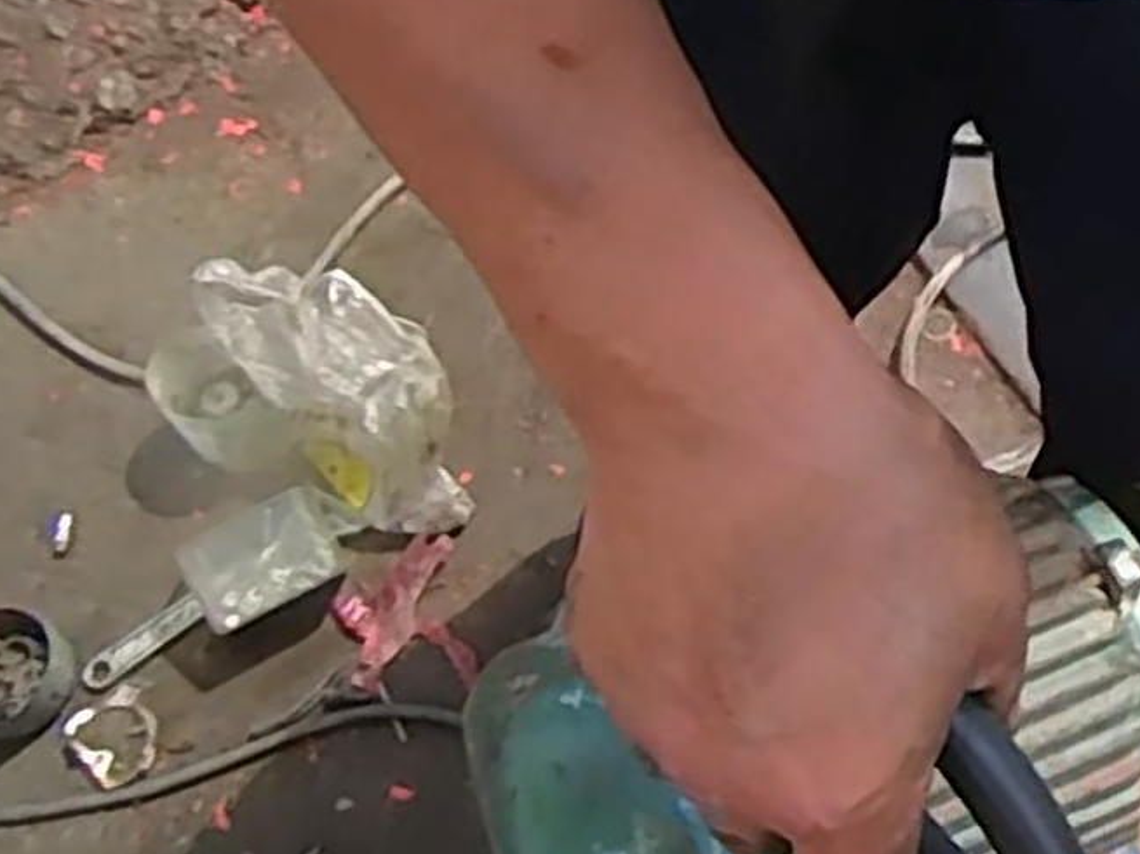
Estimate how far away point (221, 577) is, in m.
1.174
